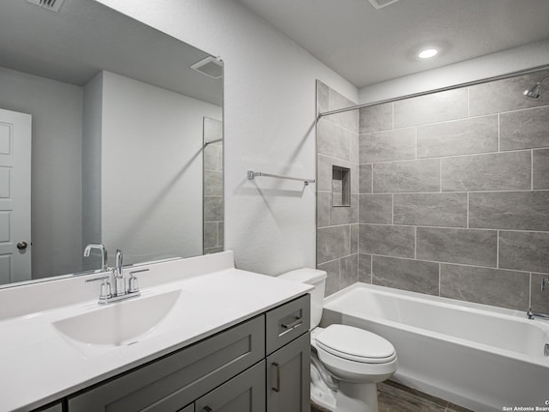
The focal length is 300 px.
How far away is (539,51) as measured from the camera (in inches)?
86.2

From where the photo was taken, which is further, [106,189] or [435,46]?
[435,46]

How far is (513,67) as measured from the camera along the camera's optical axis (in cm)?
229

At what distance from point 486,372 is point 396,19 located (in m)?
2.24

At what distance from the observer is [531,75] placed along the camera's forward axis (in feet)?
7.15

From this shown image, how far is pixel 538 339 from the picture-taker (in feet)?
6.44

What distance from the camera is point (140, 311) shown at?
44.5 inches

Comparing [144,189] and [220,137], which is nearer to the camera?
[144,189]

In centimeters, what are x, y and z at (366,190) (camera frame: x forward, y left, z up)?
(298, -93, 16)

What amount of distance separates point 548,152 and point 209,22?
243 cm

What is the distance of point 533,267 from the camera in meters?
2.17

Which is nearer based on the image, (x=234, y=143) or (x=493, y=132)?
(x=234, y=143)

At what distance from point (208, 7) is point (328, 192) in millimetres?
1598

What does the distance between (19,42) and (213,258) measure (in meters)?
1.15

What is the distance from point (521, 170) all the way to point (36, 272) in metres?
2.97

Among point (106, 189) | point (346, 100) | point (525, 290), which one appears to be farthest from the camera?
point (346, 100)

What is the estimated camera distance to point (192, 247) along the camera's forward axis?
1523mm

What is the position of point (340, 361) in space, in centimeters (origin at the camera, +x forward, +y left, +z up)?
(164, -37, -85)

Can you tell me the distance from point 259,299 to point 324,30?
186 cm

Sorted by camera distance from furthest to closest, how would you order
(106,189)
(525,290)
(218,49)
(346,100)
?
(346,100)
(525,290)
(218,49)
(106,189)

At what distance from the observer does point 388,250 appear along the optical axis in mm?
2844

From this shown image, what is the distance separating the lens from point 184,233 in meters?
1.49

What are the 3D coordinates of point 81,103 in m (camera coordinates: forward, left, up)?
(1.16, 0.75, 0.40)
